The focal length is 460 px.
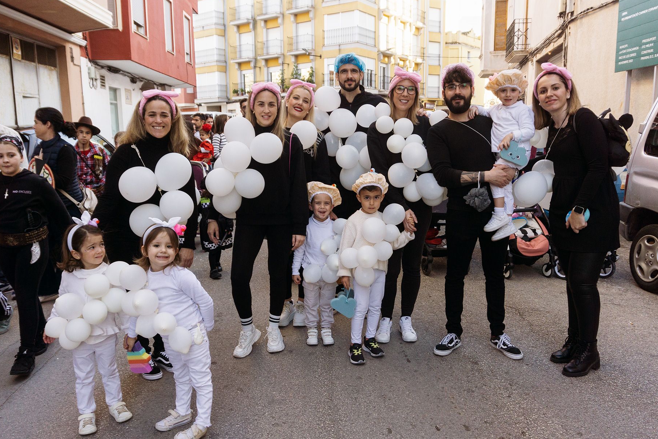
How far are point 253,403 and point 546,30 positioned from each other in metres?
16.4

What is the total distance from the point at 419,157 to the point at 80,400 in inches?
112

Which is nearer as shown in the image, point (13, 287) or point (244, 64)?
point (13, 287)

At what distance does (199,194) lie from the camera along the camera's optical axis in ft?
11.7

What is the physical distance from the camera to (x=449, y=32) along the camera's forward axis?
4794 centimetres

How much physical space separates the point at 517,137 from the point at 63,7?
974cm

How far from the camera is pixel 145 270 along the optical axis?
8.99 feet

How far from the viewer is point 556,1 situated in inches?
551

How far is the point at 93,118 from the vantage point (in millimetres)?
12529

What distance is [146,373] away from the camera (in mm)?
3404

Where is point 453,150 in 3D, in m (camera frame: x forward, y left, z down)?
(3.56, -0.97, -0.54)

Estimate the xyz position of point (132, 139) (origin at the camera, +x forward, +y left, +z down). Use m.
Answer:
(3.22, 1.38, -0.56)

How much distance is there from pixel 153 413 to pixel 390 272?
80.8 inches

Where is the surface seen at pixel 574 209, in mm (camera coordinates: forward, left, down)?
(3213, -1719, -67)

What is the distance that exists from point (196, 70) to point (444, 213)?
41.2 meters

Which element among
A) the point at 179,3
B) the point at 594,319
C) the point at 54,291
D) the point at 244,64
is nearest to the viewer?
the point at 594,319

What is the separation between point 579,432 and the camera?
8.80 feet

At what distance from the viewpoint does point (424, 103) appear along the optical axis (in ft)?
17.3

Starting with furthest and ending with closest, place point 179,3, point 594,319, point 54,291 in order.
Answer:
point 179,3, point 54,291, point 594,319

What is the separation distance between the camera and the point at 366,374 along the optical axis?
135 inches

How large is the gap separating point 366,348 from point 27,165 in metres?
4.18

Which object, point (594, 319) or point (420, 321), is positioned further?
point (420, 321)

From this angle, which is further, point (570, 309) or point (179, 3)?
point (179, 3)
